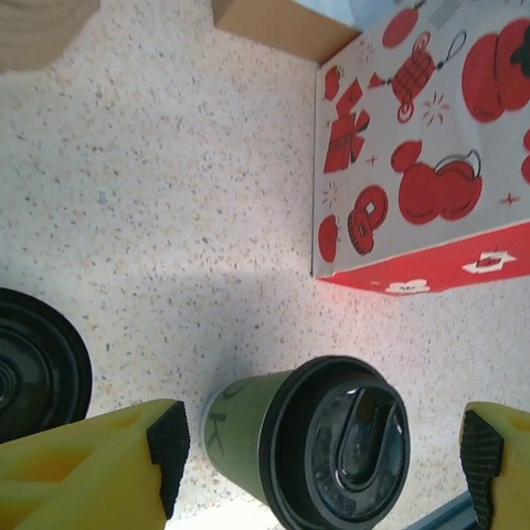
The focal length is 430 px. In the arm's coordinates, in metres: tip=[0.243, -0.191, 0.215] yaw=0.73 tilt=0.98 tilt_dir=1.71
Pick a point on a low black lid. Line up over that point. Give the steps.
Low black lid: at (12, 366)
Going straight down, the gripper lands at: (94, 401)
Gap right in the image ≈ -0.046 m
Gap up in the image ≈ 0.016 m
Image right, in the arm's axes = (cos(yaw), sin(yaw)) = (cos(0.73), sin(0.73)) = (0.745, 0.667)
Image up, in the arm's axes = (-sin(yaw), cos(yaw)) = (-0.667, 0.745)
Move = gap right · image right + gap up · image up = -0.046 · (0.745, 0.667) + 0.016 · (-0.667, 0.745) = (-0.045, -0.019) m
Target = tip + move = (0.243, -0.191) + (-0.045, -0.019) = (0.198, -0.210) m
Distance to move = √((-0.045)² + (-0.019)²) = 0.049 m
Lined up to begin with (within 0.02 m)? 0.049 ≥ 0.02, so no
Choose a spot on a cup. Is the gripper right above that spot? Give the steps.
Cup: at (316, 447)
Going straight down, the gripper lands at: (94, 401)
Gap right in the image ≈ 0.067 m
Gap up in the image ≈ -0.018 m
Image right, in the arm's axes = (cos(yaw), sin(yaw)) = (cos(0.73), sin(0.73)) = (0.745, 0.667)
Image up, in the arm's axes = (-sin(yaw), cos(yaw)) = (-0.667, 0.745)
Move = gap right · image right + gap up · image up = 0.067 · (0.745, 0.667) + (-0.018) · (-0.667, 0.745) = (0.062, 0.031) m
Target = tip + move = (0.243, -0.191) + (0.062, 0.031) = (0.305, -0.160) m
Distance to move = √(0.062² + 0.031²) = 0.069 m
Lined up (within 0.02 m)? 0.069 ≥ 0.02, so no
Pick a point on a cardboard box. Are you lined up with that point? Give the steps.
Cardboard box: at (284, 22)
Going straight down, the gripper lands at: (94, 401)
Gap right in the image ≈ 0.094 m
Gap up in the image ≈ 0.303 m
Image right, in the arm's axes = (cos(yaw), sin(yaw)) = (cos(0.73), sin(0.73)) = (0.745, 0.667)
Image up, in the arm's axes = (-sin(yaw), cos(yaw)) = (-0.667, 0.745)
Move = gap right · image right + gap up · image up = 0.094 · (0.745, 0.667) + 0.303 · (-0.667, 0.745) = (-0.132, 0.288) m
Target = tip + move = (0.243, -0.191) + (-0.132, 0.288) = (0.111, 0.097) m
Distance to move = √((-0.132)² + 0.288²) = 0.317 m
Lined up (within 0.02 m)? 0.317 ≥ 0.02, so no
